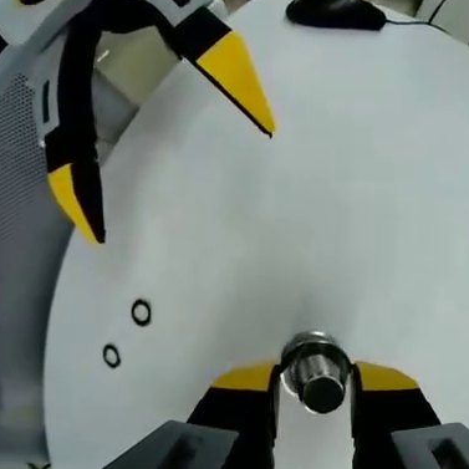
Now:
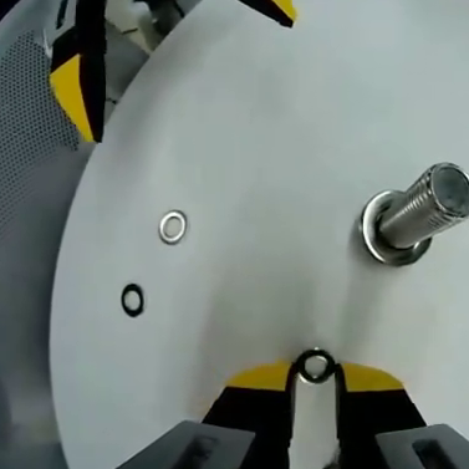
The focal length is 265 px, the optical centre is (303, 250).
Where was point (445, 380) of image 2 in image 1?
[338, 462]
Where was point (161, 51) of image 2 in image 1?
[150, 109]
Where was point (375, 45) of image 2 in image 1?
[353, 140]
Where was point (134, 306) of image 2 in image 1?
[112, 360]
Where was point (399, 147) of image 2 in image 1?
[339, 276]
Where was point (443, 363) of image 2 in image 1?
[337, 452]
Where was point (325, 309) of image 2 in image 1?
hidden
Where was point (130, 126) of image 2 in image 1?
[112, 197]
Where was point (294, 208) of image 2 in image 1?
[232, 321]
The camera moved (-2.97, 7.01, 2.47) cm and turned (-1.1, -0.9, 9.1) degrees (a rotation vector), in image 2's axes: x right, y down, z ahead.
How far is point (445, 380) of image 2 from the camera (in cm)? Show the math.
Same point in image 1: (338, 462)
Lens distortion: too large to triangulate
Depth by eye: about 12.1 cm
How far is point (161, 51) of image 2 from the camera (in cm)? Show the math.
Same point in image 1: (150, 109)
Lens distortion: too large to triangulate
Depth by eye: about 16.1 cm
